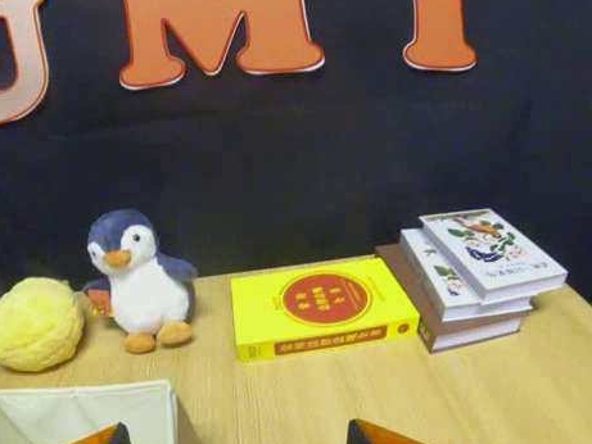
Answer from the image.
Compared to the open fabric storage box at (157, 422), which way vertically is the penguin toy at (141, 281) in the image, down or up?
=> up
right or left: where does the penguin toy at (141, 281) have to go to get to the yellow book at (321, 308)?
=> right
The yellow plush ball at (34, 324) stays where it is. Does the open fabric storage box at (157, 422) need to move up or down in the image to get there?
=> up
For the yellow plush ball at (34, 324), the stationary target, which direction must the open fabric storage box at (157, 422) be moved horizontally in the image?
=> left
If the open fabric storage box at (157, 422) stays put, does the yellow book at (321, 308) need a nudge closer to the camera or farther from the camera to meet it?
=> closer
